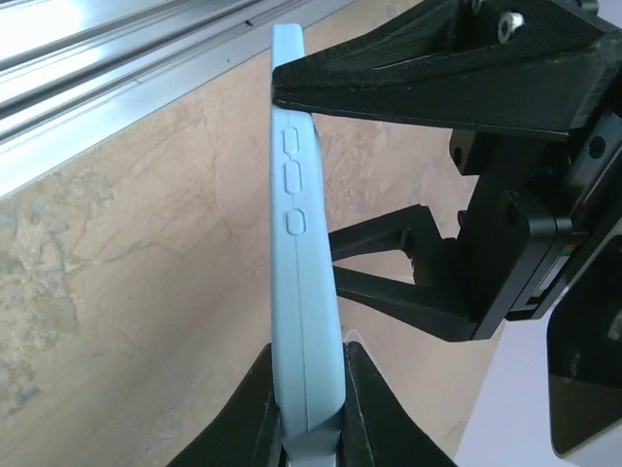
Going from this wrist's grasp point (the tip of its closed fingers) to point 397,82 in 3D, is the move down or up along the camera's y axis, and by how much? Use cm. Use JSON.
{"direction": "up", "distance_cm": 7.1}

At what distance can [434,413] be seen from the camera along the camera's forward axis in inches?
23.38

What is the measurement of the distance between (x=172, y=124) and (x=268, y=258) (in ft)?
0.46

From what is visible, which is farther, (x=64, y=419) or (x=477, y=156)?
(x=64, y=419)

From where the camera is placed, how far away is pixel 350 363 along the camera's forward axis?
0.08m

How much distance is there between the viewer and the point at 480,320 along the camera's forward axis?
151 mm

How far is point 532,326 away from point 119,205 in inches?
32.76

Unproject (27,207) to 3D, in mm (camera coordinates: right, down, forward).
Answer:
(-164, -14, 218)

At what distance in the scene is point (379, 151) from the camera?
46.5 cm

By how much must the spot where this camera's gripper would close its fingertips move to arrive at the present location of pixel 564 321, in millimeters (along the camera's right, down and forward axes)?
(75, -6, 17)

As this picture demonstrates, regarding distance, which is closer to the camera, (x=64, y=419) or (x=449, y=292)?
(x=449, y=292)

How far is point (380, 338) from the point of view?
479 millimetres

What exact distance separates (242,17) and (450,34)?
26.1 cm

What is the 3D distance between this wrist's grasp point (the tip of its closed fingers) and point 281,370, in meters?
0.03

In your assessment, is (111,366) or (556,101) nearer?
(556,101)

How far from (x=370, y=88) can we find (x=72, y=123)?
21.7 centimetres

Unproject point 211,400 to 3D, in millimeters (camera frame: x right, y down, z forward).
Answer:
(-81, 137, 308)

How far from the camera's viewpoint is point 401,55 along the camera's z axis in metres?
0.12

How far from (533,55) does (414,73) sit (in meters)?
0.03

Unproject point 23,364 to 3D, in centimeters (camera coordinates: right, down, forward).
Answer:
(-16.7, 7.7, 21.9)

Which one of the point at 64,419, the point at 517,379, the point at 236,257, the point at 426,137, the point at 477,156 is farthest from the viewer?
the point at 517,379

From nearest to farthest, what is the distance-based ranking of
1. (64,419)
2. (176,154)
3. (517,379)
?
(64,419) < (176,154) < (517,379)

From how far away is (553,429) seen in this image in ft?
0.34

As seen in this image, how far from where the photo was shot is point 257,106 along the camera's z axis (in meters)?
0.33

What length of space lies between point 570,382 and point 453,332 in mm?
57

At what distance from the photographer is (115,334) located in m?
0.25

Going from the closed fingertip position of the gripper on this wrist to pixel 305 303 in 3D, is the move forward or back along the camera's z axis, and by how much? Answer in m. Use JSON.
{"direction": "back", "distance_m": 0.027}
